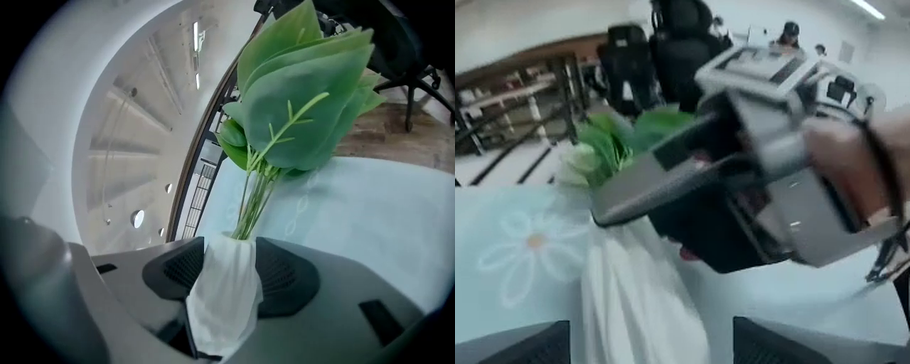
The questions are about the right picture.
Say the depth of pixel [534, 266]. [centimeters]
~15.6 cm

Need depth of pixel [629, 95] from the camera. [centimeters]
~184.5 cm

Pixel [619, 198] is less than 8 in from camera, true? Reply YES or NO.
YES

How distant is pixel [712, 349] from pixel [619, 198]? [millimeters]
~153 mm

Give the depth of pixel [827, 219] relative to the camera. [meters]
~0.105 m

